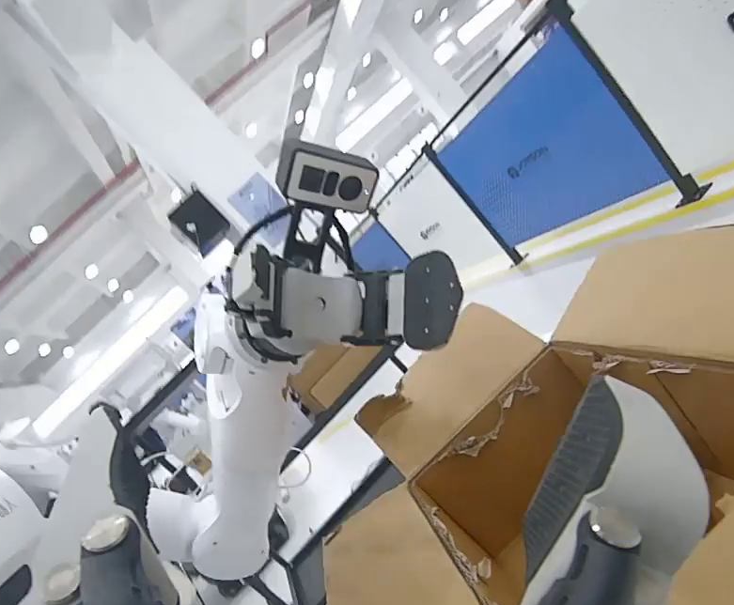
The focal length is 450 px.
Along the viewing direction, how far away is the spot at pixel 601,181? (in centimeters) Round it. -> Depth: 258 cm.
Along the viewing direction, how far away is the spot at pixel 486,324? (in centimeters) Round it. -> Depth: 61 cm.
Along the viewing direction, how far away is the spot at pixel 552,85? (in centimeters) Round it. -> Depth: 236 cm.
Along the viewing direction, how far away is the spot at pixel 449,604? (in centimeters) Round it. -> Depth: 29 cm.
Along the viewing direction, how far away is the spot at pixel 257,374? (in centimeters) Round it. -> Depth: 39 cm.
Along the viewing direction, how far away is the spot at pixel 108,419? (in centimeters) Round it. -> Depth: 10 cm.
